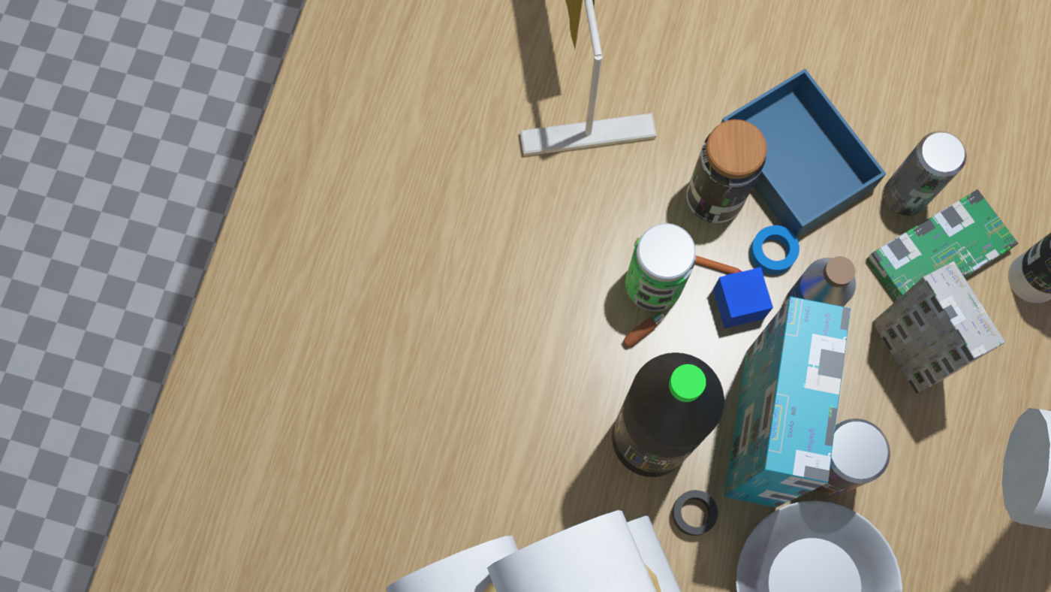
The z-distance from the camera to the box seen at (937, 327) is 4.0 ft.
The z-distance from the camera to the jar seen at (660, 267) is 4.1 ft.
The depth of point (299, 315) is 4.5 ft.
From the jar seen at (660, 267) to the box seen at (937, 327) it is 0.9 ft.
